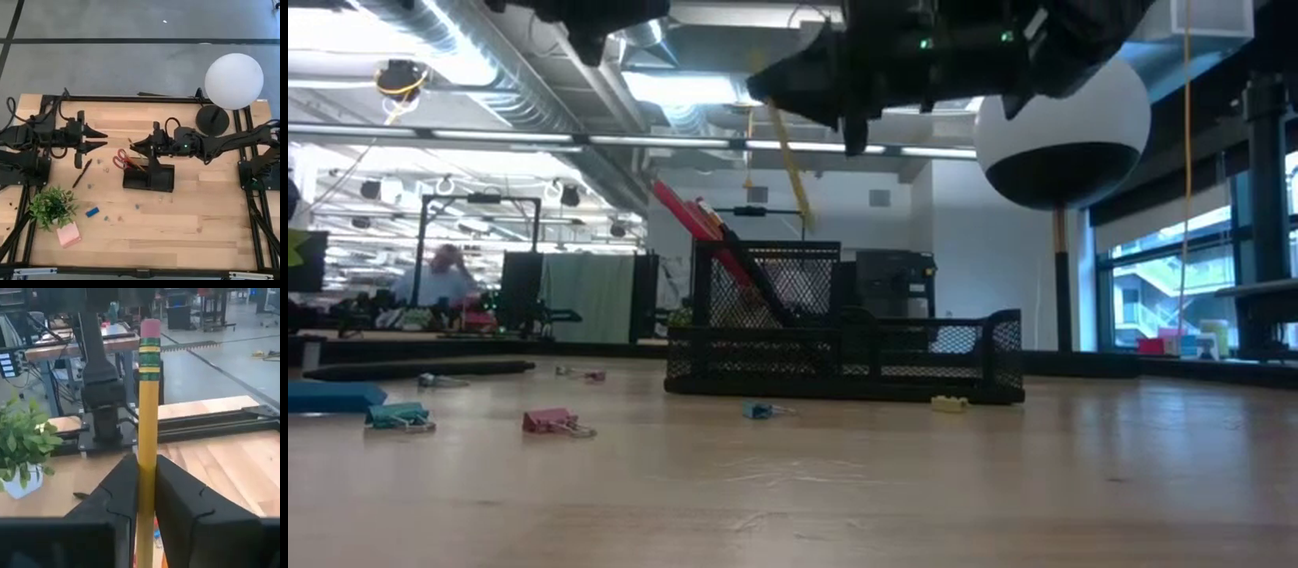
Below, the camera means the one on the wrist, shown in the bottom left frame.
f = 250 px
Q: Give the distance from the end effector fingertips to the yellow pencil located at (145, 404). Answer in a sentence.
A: Distance from the claw tips to the yellow pencil located at (145, 404) is estimated at 29 mm.
